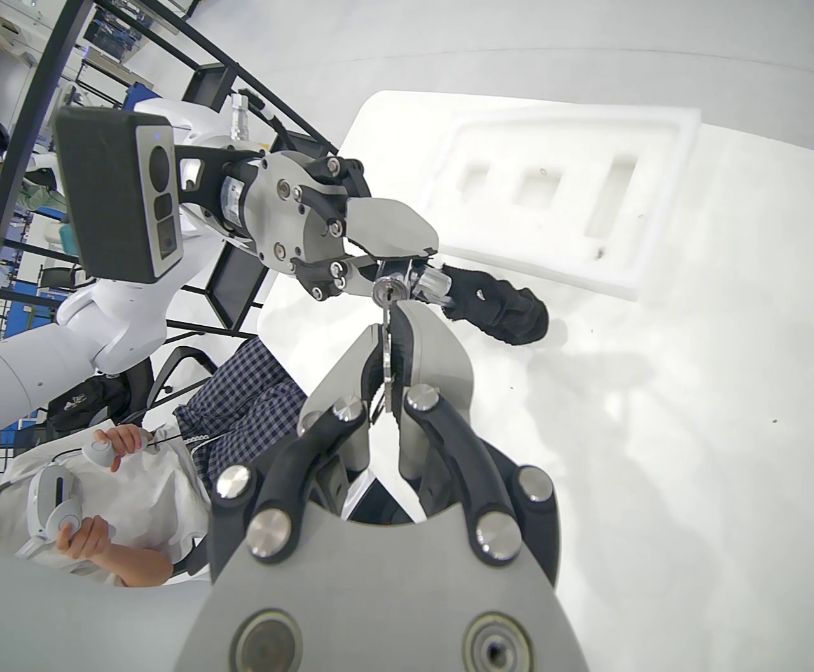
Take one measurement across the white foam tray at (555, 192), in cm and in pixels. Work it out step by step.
True size ≈ 21.5 cm
Edges: (531, 273), (573, 105)
Apparent size = √((573 - 531)² + (273 - 105)²) = 173 px
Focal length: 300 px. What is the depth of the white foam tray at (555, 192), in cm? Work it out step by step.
Depth = focal length · true size / apparent size = 300 · 21.5 / 173 = 37.3 cm
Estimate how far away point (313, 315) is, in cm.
61.1
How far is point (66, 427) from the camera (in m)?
1.492
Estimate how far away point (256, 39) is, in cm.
264.9
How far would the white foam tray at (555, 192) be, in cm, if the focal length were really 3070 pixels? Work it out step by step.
Depth = focal length · true size / apparent size = 3070 · 21.5 / 173 = 381.5 cm
